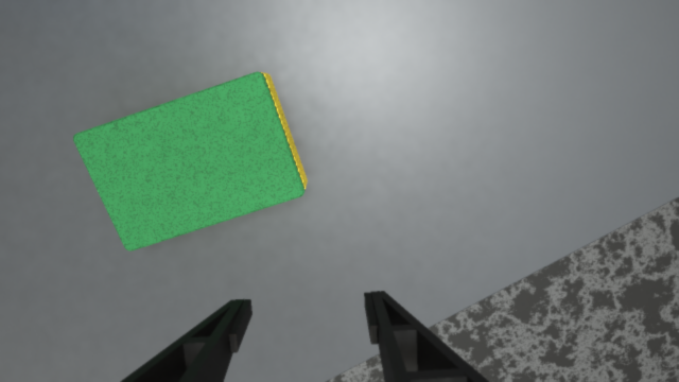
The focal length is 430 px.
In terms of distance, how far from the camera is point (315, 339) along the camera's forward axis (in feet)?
0.985

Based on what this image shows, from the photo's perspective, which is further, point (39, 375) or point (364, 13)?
point (39, 375)

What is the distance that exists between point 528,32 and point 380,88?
0.301 feet

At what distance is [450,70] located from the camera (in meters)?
0.257

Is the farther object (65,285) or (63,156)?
(65,285)

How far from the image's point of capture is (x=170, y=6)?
9.73 inches

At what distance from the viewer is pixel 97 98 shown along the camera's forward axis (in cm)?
25.9

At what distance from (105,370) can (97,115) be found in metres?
0.179

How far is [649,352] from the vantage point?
102.5 cm

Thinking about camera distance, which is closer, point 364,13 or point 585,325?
point 364,13

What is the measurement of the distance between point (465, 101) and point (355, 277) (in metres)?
0.132

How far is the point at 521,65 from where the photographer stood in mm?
257

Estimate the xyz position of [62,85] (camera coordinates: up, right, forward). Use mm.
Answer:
(63, -165, 257)

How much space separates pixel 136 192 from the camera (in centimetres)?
24.3

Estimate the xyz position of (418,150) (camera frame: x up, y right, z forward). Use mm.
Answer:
(25, 49, 269)

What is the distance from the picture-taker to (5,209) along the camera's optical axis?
27.5 centimetres

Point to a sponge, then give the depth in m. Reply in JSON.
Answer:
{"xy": [194, 161], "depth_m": 0.239}

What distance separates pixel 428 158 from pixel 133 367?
0.249 meters
